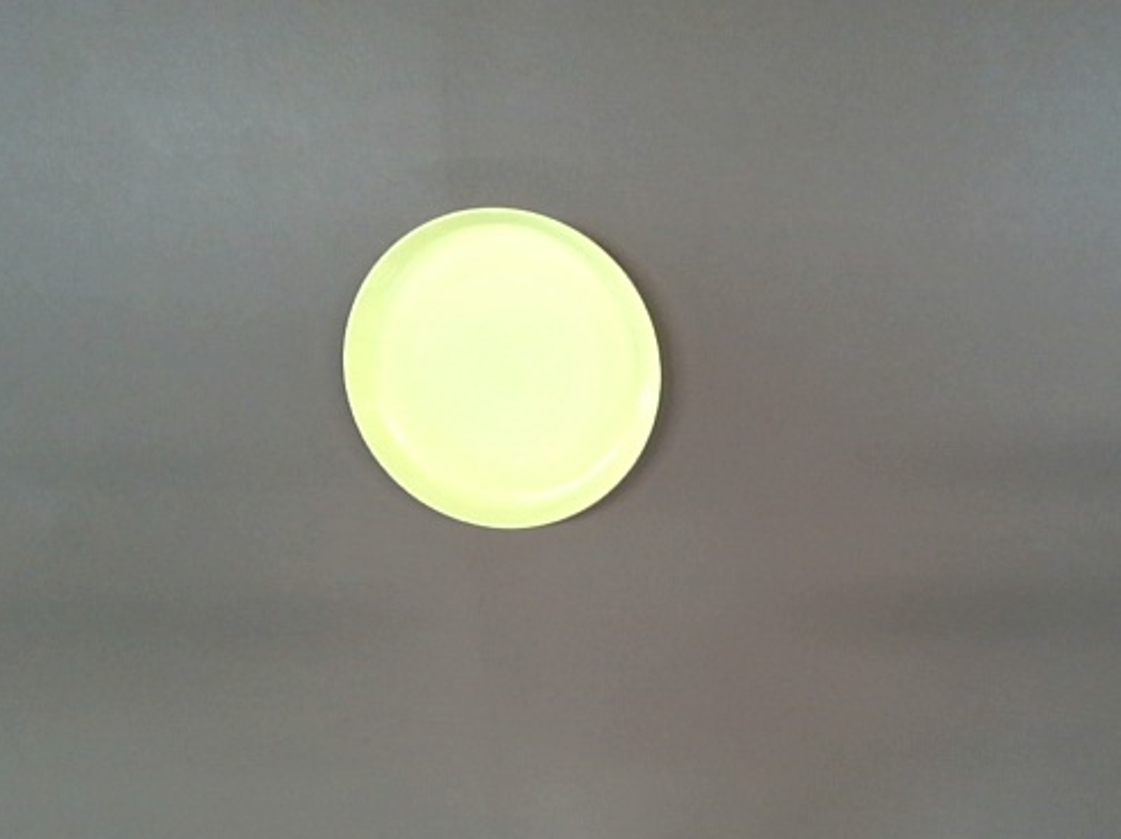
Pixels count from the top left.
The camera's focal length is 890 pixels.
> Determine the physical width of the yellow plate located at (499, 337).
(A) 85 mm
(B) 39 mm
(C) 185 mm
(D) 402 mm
C
